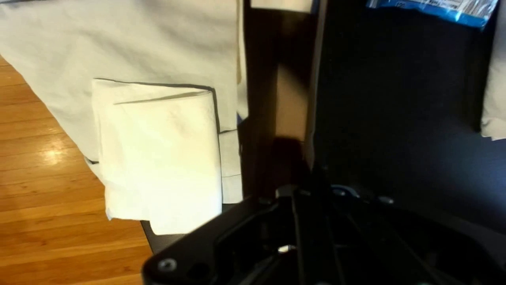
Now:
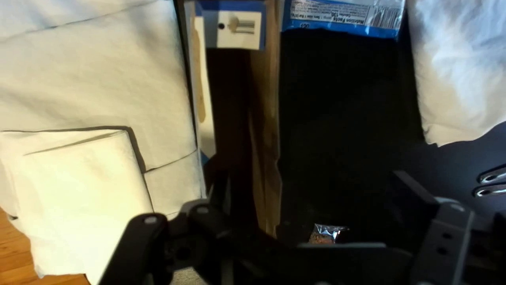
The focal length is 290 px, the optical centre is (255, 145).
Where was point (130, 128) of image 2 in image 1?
[214, 89]
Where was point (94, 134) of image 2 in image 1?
[181, 91]
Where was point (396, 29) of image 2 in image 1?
[485, 19]
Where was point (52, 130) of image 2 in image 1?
[142, 83]
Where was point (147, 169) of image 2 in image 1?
[221, 131]
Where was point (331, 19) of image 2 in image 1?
[427, 1]
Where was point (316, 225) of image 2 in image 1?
hidden
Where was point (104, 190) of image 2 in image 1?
[182, 146]
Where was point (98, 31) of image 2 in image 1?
out of view
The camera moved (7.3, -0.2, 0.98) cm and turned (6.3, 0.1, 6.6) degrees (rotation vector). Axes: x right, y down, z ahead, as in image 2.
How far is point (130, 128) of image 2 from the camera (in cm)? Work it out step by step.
In image 1: (214, 89)
Lens distortion: small
Without the rotation = (214, 89) rotated by (-6.3, -0.1, -6.6) degrees = (210, 126)
Shift in x = 210 - 130 = 80 px
Pixels from centre = 210 - 255 = -45 px
Depth = (focal length * move right - pixels from centre * move ahead) / shift = (290 * 7.3 - (-45) * 0.98) / 80 = (2117 - (-44.1)) / 80 = 2161.1 / 80 = 27.0 cm
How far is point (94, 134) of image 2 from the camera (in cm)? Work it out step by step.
In image 1: (181, 91)
Lens distortion: small
Without the rotation = (181, 91) rotated by (-6.3, -0.1, -6.6) degrees = (178, 132)
Shift in x = 178 - 94 = 84 px
Pixels from centre = 178 - 255 = -77 px
Depth = (focal length * move right - pixels from centre * move ahead) / shift = (290 * 7.3 - (-77) * 0.98) / 84 = (2117 - (-75.46)) / 84 = 2192.46 / 84 = 26.1 cm
